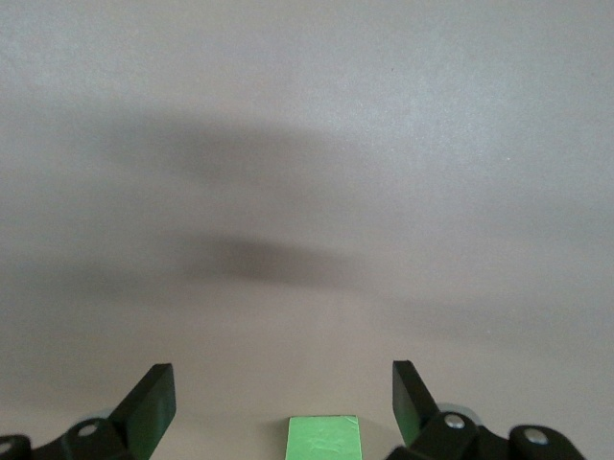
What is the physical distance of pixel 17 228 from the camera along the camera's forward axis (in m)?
0.29

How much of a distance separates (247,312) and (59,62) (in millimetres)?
223

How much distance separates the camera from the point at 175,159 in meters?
0.27

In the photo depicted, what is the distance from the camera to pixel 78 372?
32.1 cm

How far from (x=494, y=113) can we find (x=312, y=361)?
0.760 ft

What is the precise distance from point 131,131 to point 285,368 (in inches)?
8.64

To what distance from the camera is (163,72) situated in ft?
0.82

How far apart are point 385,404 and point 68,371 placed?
27.6 cm

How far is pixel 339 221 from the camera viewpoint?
0.27 m

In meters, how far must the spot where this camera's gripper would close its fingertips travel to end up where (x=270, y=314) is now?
0.14

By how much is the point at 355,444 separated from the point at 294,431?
2.06 inches

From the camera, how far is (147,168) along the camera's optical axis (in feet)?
0.88

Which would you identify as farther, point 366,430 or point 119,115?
point 366,430

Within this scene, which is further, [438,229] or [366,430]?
[366,430]

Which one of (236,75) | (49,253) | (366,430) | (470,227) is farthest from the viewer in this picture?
(366,430)

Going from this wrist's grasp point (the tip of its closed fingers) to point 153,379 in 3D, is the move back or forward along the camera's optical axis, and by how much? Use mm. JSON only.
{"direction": "back", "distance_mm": 31}

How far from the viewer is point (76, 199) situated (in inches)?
10.98

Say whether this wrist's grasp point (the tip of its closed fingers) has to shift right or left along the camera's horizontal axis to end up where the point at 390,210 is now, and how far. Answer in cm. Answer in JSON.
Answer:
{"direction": "right", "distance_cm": 7.0}

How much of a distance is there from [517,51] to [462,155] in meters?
0.07

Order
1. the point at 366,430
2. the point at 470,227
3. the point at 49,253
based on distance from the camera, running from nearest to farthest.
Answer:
1. the point at 470,227
2. the point at 49,253
3. the point at 366,430

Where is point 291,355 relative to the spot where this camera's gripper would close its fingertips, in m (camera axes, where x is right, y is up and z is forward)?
(-0.004, -0.042, 0.143)

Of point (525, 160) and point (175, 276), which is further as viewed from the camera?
point (175, 276)

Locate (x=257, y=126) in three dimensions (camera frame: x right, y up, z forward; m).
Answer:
(-0.036, 0.073, 0.258)

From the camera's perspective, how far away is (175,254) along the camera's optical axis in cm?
28.7

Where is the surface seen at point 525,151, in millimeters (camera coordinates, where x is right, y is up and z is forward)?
(149, 55, 254)

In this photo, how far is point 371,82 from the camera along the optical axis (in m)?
0.25

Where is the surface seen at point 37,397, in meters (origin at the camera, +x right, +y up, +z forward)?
(-0.244, -0.149, 0.330)
